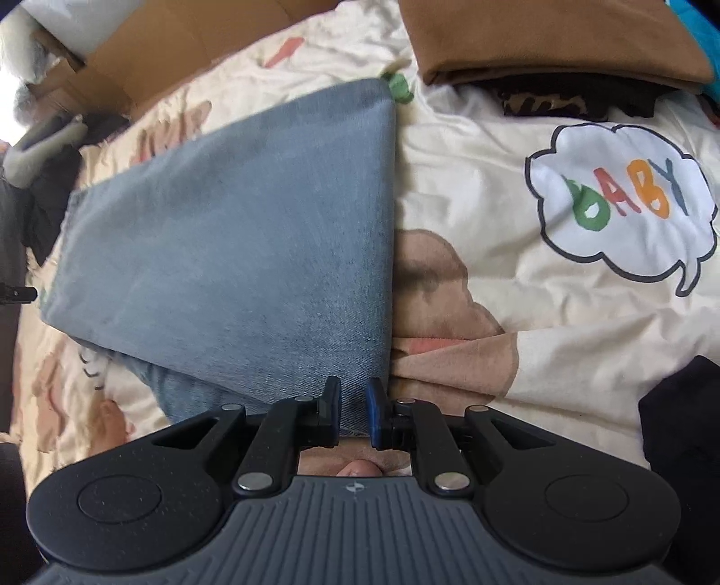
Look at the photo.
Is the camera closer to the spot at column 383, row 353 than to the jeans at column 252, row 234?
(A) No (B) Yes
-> B
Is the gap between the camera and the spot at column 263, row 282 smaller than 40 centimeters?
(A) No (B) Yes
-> B
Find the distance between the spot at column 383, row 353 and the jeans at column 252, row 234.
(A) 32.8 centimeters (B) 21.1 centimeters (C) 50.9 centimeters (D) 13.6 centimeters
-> D
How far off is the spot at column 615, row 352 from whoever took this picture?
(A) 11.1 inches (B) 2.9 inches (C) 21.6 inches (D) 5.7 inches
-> D
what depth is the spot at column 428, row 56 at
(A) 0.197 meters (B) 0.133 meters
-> A
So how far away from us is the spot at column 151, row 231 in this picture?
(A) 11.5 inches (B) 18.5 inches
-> A
